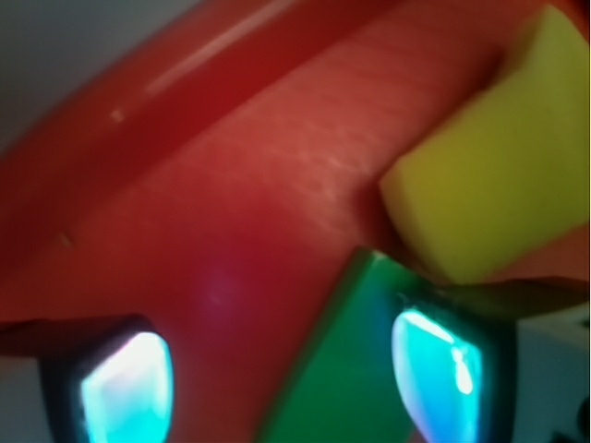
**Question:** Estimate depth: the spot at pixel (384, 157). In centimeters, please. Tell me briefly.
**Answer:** From where the picture was taken, the spot at pixel (384, 157) is about 7.6 cm away.

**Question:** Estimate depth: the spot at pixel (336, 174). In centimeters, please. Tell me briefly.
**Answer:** From where the picture was taken, the spot at pixel (336, 174) is about 7.7 cm away.

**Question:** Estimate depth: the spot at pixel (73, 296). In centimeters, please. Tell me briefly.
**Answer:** From where the picture was taken, the spot at pixel (73, 296) is about 8.0 cm away.

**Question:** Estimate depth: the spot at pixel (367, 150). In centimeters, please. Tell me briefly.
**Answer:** From where the picture was taken, the spot at pixel (367, 150) is about 7.6 cm away.

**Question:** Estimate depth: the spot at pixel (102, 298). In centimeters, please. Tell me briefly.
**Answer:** From where the picture was taken, the spot at pixel (102, 298) is about 8.0 cm away.

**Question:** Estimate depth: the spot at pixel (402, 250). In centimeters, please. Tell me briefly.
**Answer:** From where the picture was taken, the spot at pixel (402, 250) is about 7.7 cm away.

